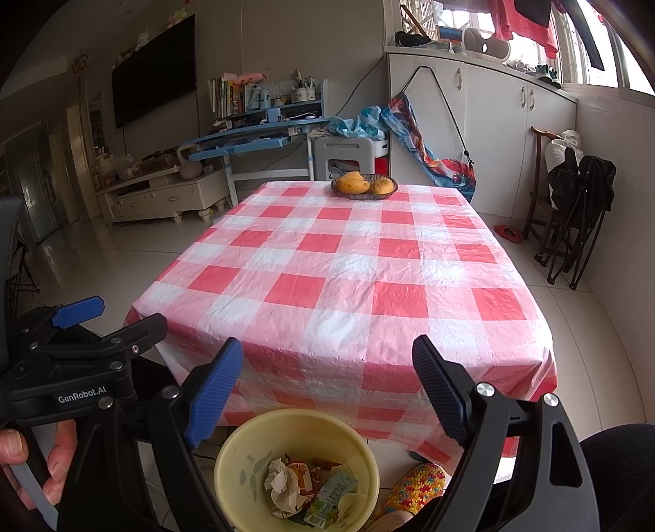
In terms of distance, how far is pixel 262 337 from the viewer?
21.7cm

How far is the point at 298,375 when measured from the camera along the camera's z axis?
0.747ft

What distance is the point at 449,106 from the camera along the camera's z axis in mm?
946

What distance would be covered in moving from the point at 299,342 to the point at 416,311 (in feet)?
0.37

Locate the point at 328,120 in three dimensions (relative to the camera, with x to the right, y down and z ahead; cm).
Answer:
(0.4, -91.7, 129.9)

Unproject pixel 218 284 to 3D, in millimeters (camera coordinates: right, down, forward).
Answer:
(-131, 12, 285)

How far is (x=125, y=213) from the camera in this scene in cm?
171.6

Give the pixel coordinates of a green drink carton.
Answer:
[332,497]

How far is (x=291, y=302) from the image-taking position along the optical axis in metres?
0.25

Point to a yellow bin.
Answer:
(246, 446)

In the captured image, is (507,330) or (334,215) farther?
(334,215)

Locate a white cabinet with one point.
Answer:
[491,135]

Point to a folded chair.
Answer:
(573, 221)

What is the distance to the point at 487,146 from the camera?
1010mm

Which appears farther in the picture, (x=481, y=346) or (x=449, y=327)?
(x=449, y=327)

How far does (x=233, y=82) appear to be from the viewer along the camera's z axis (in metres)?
1.18

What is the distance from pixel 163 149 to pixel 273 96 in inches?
44.63

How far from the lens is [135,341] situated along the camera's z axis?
0.10 metres

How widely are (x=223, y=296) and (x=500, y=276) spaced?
0.33m

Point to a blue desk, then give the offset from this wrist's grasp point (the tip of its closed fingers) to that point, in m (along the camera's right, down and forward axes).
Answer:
(254, 141), offset (-0.341, -0.657, 0.893)

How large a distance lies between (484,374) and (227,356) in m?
0.21

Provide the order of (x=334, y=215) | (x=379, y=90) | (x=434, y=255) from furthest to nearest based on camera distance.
(x=379, y=90)
(x=334, y=215)
(x=434, y=255)
